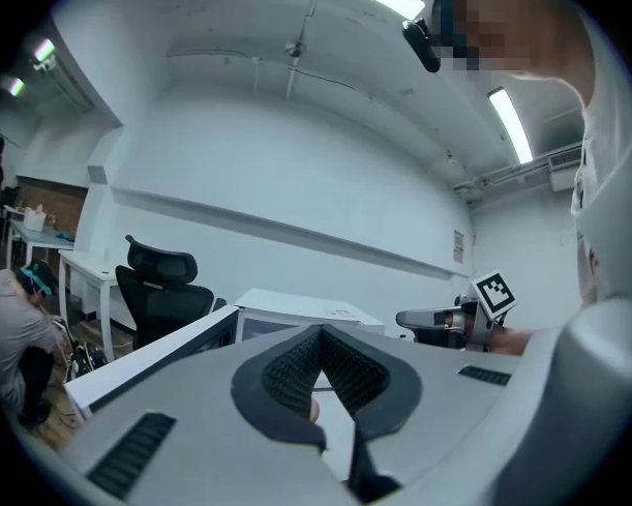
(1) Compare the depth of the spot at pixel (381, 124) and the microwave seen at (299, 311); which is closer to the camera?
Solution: the microwave seen at (299, 311)
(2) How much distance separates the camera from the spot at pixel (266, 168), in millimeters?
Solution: 1321 millimeters
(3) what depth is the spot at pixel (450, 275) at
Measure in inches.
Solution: 90 inches
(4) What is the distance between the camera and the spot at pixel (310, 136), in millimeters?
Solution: 1468 millimeters
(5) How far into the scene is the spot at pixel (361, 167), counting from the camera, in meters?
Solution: 1.63 meters
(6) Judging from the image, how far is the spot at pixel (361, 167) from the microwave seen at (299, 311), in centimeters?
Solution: 178 centimeters
